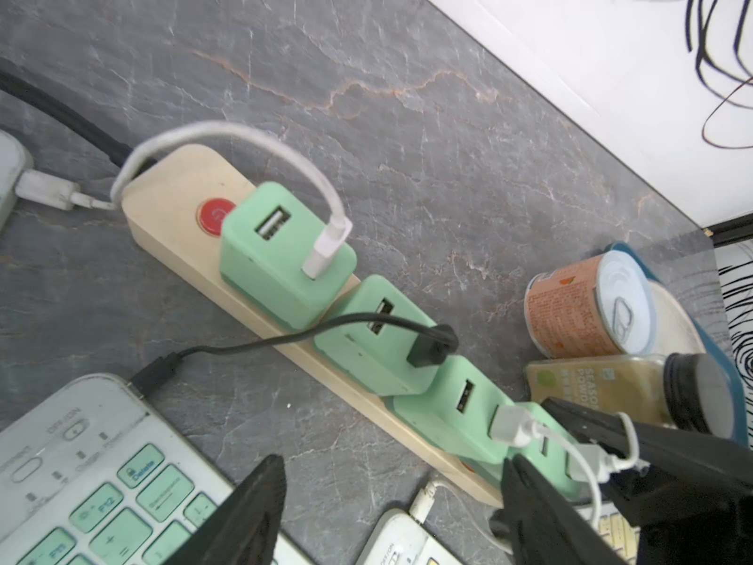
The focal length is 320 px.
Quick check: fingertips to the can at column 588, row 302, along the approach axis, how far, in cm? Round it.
Approximately 13 centimetres.
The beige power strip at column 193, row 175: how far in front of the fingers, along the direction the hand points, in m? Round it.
Approximately 0.08 metres.
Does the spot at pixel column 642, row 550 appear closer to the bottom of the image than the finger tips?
Yes.
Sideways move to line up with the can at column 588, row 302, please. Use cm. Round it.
13 centimetres right.
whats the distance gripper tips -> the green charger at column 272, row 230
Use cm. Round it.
Approximately 8 centimetres.
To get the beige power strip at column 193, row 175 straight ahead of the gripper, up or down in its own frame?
Up.
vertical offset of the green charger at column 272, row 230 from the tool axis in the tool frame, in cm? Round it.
6 centimetres up.
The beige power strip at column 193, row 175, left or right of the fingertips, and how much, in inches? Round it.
3 inches left.
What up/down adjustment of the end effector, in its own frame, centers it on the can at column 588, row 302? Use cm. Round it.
2 centimetres down.
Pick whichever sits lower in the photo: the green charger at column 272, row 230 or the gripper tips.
The gripper tips.
